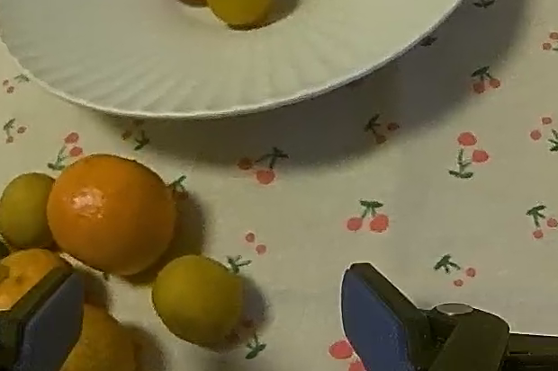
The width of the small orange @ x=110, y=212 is 4.2 cm.
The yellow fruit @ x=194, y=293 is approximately 2.8 cm in width.
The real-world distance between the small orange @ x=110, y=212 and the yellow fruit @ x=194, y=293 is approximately 3.6 cm.
